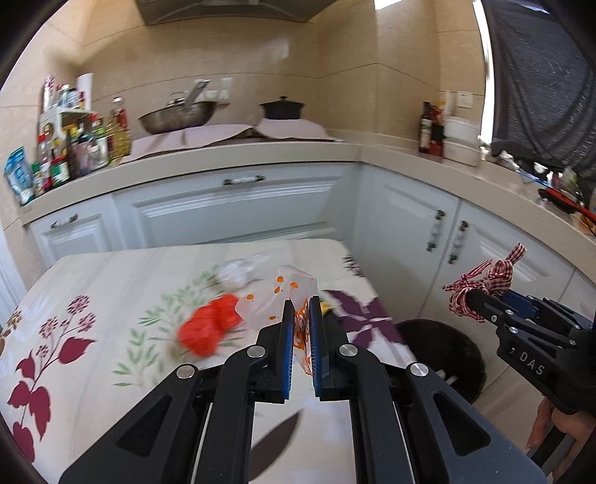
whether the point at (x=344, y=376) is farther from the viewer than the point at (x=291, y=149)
No
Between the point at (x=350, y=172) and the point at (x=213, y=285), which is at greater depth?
The point at (x=350, y=172)
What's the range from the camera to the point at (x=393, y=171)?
Approx. 621 mm
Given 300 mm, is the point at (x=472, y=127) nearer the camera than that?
No
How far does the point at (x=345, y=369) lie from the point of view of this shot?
Approx. 73 mm
